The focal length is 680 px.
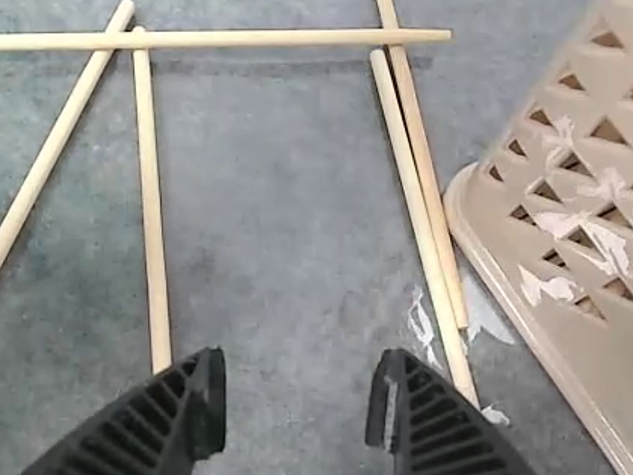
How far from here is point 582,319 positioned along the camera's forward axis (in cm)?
20.1

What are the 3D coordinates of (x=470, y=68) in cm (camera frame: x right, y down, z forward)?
(5.8, -6.4, 26.1)

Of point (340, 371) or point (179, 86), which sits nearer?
point (340, 371)

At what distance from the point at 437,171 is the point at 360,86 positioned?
0.042 m

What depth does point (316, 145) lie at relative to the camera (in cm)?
23.9

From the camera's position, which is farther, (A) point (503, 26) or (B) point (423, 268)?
(A) point (503, 26)

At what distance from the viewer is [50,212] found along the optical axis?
214 mm

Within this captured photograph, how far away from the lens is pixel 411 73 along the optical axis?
25.6 centimetres

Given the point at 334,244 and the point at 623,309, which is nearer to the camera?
the point at 623,309

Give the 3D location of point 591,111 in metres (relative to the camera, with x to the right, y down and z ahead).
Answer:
(0.064, -0.029, 0.163)

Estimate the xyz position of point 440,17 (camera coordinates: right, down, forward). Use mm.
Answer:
(48, -85, 268)

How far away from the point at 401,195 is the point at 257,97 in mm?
62

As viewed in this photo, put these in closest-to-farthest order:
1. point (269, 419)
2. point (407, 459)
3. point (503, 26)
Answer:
point (407, 459) < point (269, 419) < point (503, 26)

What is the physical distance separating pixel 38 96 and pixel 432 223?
14.1 centimetres

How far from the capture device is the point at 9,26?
236mm

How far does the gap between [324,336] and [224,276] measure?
3.7cm

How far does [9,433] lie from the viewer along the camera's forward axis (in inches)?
7.48

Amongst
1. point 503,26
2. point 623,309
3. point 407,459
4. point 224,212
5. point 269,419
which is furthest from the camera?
point 503,26

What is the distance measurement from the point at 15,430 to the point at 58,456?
0.375 feet

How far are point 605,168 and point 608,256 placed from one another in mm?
25

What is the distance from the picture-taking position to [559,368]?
218 millimetres

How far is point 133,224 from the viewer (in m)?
0.218

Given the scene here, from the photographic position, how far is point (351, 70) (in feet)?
0.828
